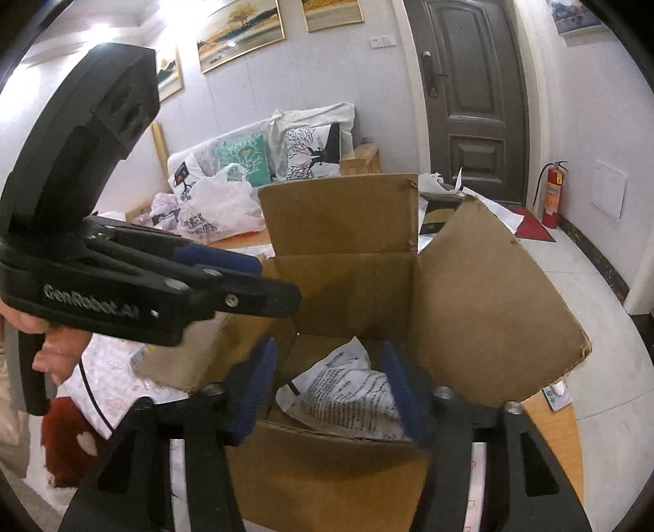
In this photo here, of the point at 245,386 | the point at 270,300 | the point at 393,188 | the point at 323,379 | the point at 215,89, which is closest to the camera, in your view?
the point at 245,386

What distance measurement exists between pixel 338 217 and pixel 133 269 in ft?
0.549

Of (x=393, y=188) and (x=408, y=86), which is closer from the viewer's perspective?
(x=393, y=188)

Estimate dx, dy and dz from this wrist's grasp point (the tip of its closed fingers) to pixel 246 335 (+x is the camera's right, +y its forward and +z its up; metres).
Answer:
(-0.065, 0.063, -0.009)

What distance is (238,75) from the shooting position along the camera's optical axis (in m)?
1.421

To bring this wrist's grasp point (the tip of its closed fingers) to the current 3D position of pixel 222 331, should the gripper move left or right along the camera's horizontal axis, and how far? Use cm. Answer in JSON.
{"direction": "left", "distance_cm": 7.5}

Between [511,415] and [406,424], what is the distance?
0.123 feet

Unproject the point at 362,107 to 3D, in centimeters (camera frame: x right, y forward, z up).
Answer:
(25.0, 142.9, 118.3)

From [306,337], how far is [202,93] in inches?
92.13

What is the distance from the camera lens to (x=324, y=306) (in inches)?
10.47

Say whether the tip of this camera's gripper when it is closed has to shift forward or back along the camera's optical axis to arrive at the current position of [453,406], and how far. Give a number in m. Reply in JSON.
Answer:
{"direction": "back", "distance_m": 0.063}

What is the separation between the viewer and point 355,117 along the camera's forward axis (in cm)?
148.1

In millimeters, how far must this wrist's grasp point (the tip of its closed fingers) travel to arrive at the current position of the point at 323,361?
107

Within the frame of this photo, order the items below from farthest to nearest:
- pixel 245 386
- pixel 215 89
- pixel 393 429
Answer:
1. pixel 215 89
2. pixel 393 429
3. pixel 245 386

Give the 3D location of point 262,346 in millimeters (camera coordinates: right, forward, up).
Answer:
(-28, 108, -30)

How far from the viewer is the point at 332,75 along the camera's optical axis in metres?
1.330

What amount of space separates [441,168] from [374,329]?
76.11 inches

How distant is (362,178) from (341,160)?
969 millimetres

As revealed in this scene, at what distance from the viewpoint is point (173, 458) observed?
0.179 metres

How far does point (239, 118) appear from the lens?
5.394ft

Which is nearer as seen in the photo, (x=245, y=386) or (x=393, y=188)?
(x=245, y=386)

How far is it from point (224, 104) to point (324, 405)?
7.386ft

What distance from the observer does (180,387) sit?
0.428 feet

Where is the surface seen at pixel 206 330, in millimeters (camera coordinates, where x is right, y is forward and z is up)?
(-90, 171, -38)

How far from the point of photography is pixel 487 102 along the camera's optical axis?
1.276 meters

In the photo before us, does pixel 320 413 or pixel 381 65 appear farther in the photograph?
pixel 381 65

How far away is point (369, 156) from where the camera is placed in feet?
3.584
